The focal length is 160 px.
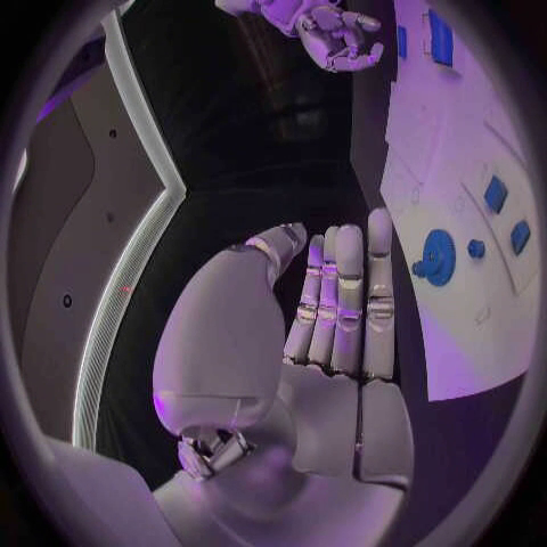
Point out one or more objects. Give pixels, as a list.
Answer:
- gear (438, 256)

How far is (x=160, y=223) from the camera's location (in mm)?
1136

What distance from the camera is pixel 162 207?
3.717 ft

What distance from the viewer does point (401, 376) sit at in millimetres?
227
